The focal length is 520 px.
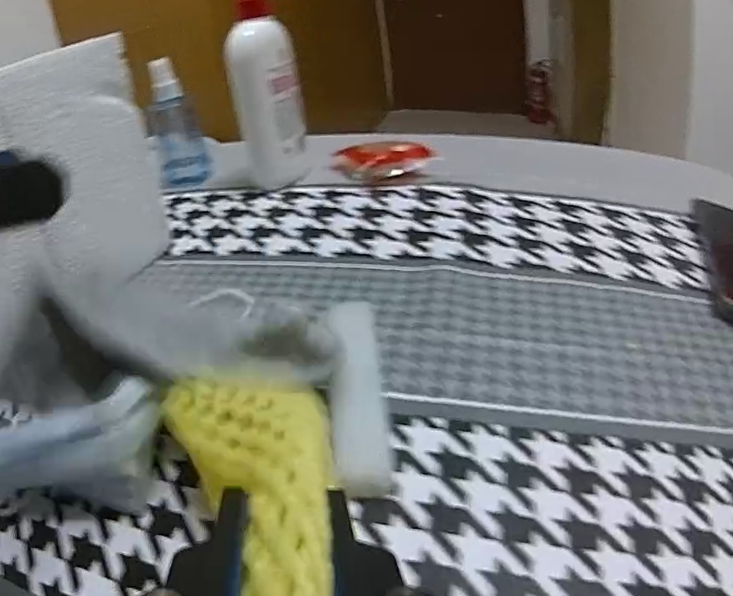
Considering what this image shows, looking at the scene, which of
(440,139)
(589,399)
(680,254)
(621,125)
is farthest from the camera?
(621,125)

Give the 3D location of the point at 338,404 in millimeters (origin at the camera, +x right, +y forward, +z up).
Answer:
(-10, 197, -41)

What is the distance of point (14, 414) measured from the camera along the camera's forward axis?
0.697 ft

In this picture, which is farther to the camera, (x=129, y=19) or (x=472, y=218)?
(x=129, y=19)

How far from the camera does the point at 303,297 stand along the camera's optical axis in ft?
0.926

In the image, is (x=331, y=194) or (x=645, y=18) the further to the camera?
(x=645, y=18)

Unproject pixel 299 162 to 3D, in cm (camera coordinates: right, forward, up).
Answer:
(-5.5, 43.3, 11.9)

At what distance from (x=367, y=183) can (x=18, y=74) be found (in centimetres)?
27.9

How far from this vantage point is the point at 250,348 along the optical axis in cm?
19.4

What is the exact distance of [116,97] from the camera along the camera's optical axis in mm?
279

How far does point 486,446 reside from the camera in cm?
18.7

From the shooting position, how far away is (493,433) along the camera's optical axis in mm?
192

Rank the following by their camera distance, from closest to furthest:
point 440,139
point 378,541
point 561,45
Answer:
point 378,541 < point 440,139 < point 561,45

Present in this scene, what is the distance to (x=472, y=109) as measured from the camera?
12.167 ft

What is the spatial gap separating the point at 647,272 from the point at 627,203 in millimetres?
115

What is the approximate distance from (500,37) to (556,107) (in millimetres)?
729

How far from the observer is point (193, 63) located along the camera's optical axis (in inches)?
54.44

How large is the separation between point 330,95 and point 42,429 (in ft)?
8.141

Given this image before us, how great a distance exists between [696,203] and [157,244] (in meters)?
0.415

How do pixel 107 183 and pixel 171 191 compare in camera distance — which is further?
pixel 171 191

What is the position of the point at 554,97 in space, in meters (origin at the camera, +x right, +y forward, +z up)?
(1.331, 3.219, 1.406)

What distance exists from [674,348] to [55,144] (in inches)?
13.59

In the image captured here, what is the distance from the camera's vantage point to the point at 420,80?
367.1cm
